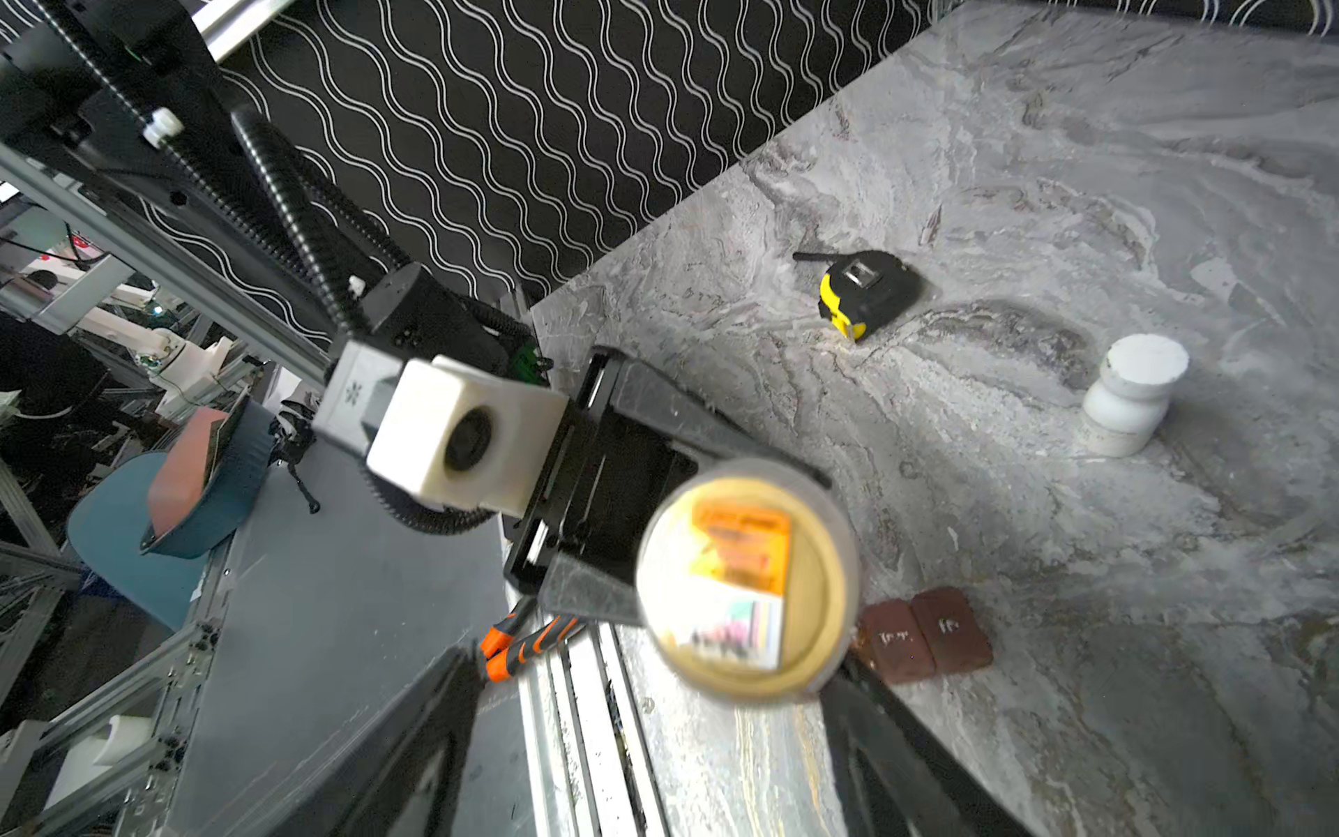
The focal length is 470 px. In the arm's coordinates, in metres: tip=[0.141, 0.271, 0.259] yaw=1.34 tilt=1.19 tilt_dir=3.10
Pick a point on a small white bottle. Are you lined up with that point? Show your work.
Small white bottle: pixel (1146, 361)
Going straight down, the gripper lands at: (818, 762)
Gap right in the picture: about 0.211 m
Gap up in the picture: about 0.149 m
Picture right, in the arm's axes = (cos(yaw), sin(yaw)) = (cos(1.34), sin(1.34)) = (0.229, 0.973)
Picture up, in the arm's axes = (-sin(yaw), cos(yaw)) = (-0.973, 0.229)
Move = gap right * picture right + gap up * picture up = 0.211 * (0.229, 0.973) + 0.149 * (-0.973, 0.229) = (-0.097, 0.239) m
Target = tip + move = (0.141, 0.271) + (-0.097, 0.239) = (0.044, 0.510) m
Distance to move = sqrt((-0.097)^2 + 0.239^2) = 0.258 m
Lined up (within 0.02 m)? 0.258 >= 0.02, so no
